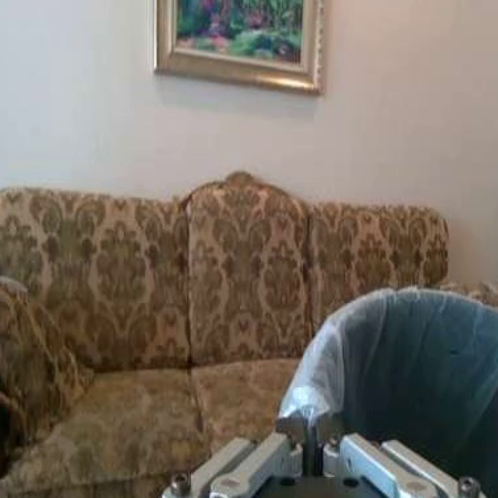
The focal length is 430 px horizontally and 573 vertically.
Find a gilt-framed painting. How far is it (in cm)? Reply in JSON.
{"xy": [233, 24], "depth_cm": 199.7}
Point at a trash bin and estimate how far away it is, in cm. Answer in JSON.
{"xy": [432, 370], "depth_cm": 30.4}
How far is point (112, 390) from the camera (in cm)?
142.4
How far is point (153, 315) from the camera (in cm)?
167.3
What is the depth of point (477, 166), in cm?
256.4
